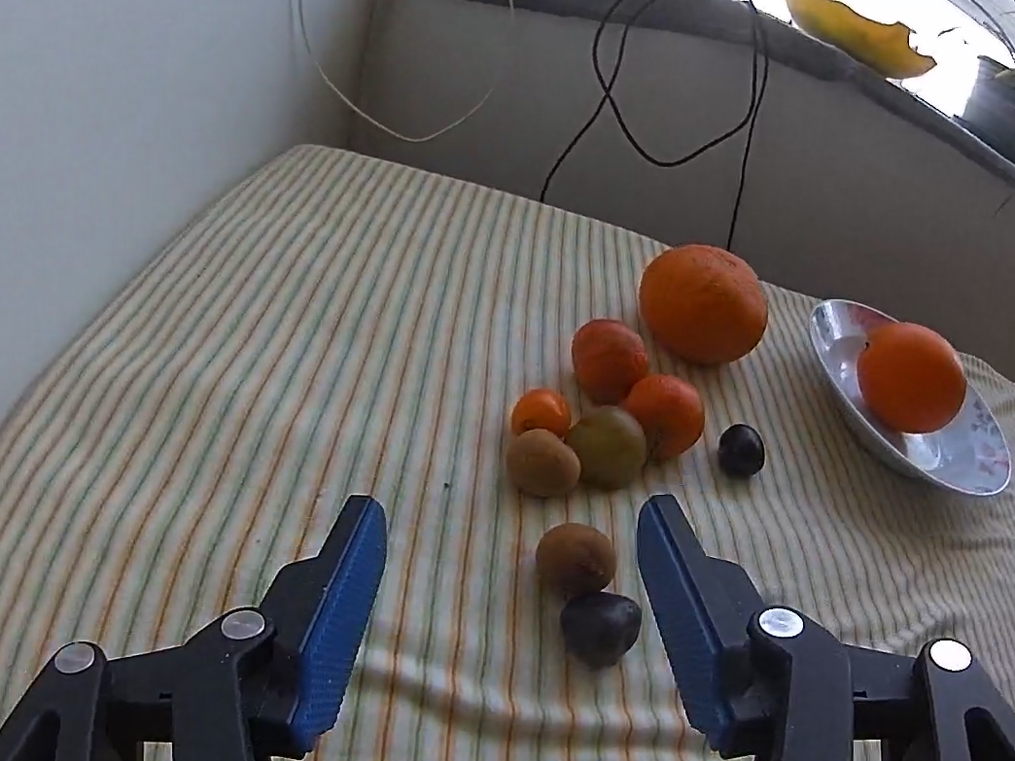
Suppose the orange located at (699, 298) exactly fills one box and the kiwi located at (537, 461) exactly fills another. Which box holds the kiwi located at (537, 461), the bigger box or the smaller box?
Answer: the smaller box
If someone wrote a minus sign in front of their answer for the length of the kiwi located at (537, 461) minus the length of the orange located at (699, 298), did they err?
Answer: no
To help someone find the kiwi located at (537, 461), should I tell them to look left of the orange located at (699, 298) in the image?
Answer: yes
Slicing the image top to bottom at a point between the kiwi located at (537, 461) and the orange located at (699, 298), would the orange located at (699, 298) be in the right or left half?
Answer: right
